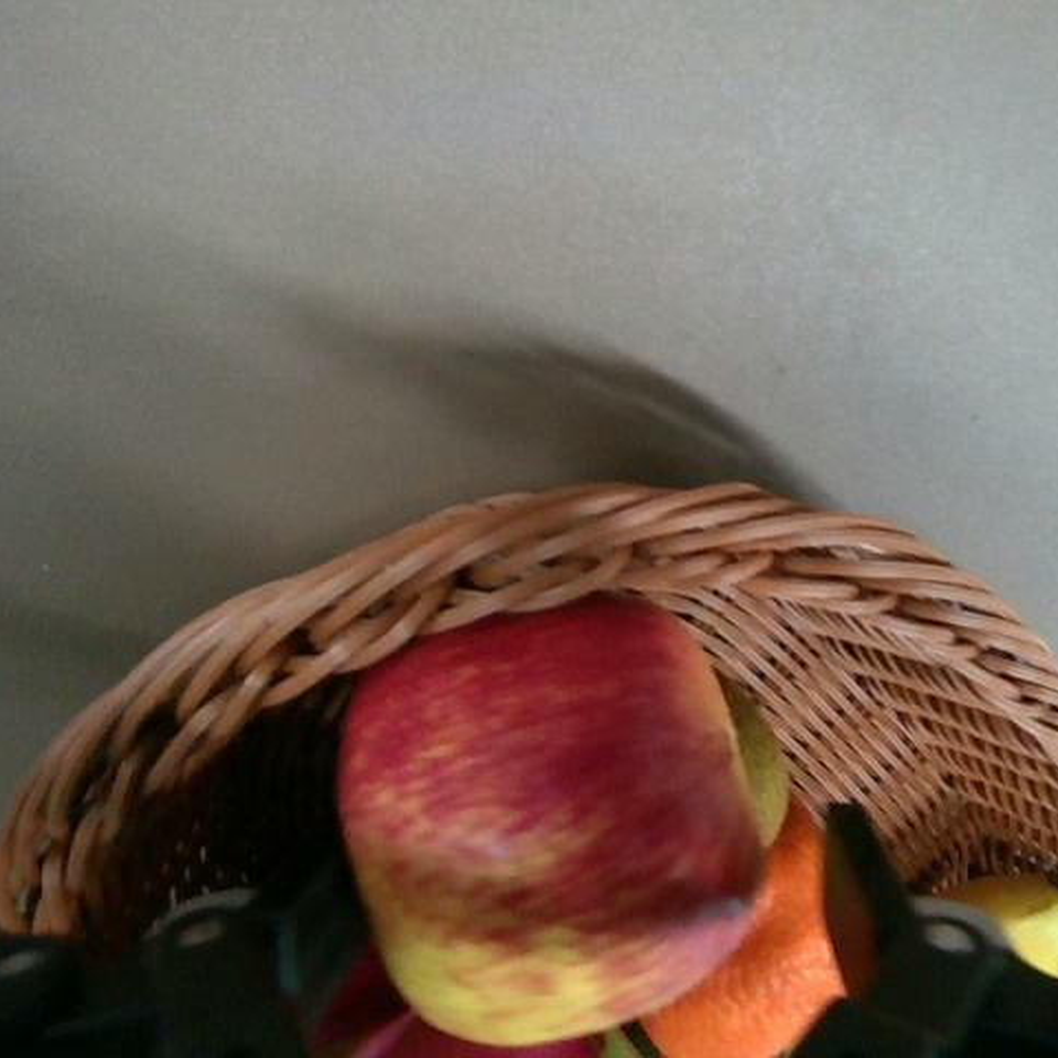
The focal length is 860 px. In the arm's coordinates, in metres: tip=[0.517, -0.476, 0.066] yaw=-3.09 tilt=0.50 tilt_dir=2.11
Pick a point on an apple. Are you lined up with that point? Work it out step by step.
Apple: at (541, 829)
Spot straight below the gripper: (548, 648)
Offset right in the picture ≈ -0.012 m
Offset up in the picture ≈ 0.041 m (measured in the arm's xy plane; from this camera angle, the point appears below the landing spot)
Picture right, in the arm's axes = (cos(yaw), sin(yaw)) = (cos(-3.09), sin(-3.09)) = (-0.999, -0.052)
Picture up, in the arm's axes = (-sin(yaw), cos(yaw)) = (0.052, -0.999)
Move = offset right · picture right + offset up · picture up = -0.012 · (-0.999, -0.052) + 0.041 · (0.052, -0.999) = (0.014, -0.040) m
Goal = tip + move = (0.517, -0.476) + (0.014, -0.040) = (0.531, -0.516) m
Distance to move = √(0.014² + (-0.040)²) = 0.042 m
Lined up (within 0.02 m)? 0.042 ≥ 0.02, so no
